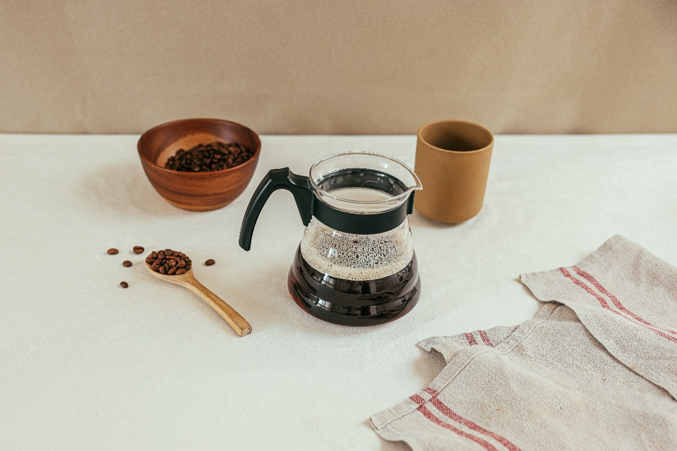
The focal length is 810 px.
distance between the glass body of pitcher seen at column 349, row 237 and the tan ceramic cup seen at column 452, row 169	17 cm
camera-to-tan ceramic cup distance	81 cm
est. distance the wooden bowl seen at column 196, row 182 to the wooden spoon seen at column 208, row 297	14 cm
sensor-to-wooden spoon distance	73 cm
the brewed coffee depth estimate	70 cm
